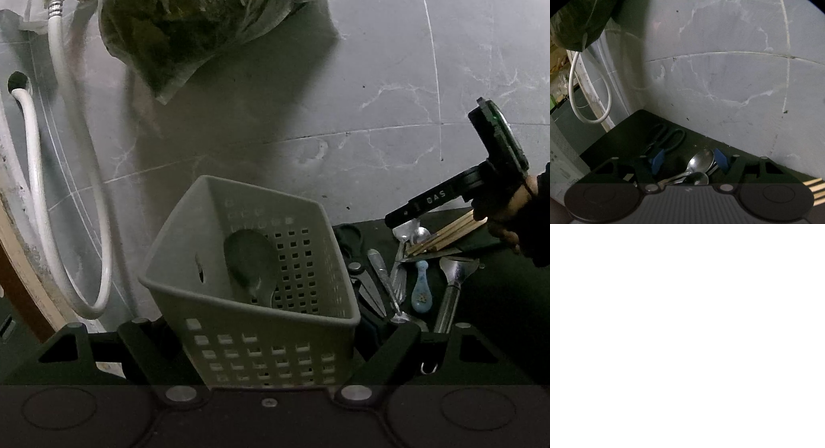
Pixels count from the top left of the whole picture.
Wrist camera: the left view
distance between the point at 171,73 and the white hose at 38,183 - 18.8 centimeters
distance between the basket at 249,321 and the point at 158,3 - 24.5 centimeters
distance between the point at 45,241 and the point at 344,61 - 41.8 centimeters
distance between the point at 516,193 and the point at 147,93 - 46.3 centimeters
